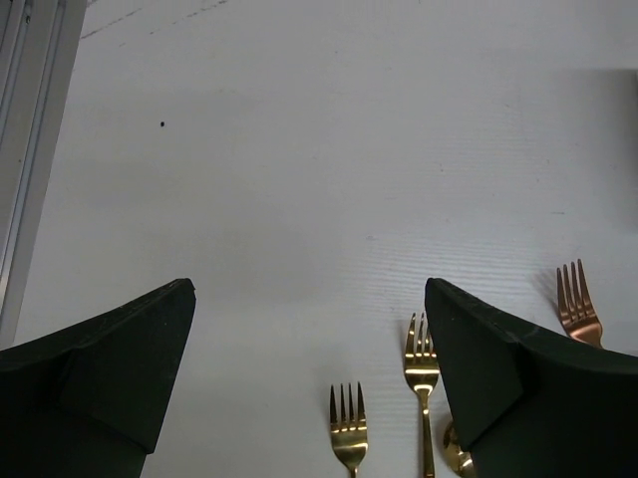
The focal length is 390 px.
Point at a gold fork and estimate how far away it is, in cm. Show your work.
Position in the image: (349, 432)
Edges: (331, 431), (366, 429)
Apparent span = √((366 - 331)² + (431 - 429)²) = 35 px
Real span ≈ 2.3 cm
Depth = focal length × real span / apparent span = 390 × 2.3 / 35 = 25.6 cm
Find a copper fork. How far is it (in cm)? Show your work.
Position in the image: (579, 319)
Edges: (560, 313), (591, 303)
Apparent span = √((591 - 560)² + (313 - 303)²) = 33 px
Real span ≈ 2.4 cm
Depth = focal length × real span / apparent span = 390 × 2.4 / 33 = 28.4 cm
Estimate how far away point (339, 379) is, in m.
0.267
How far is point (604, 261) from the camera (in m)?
0.293
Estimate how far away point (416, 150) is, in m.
0.312
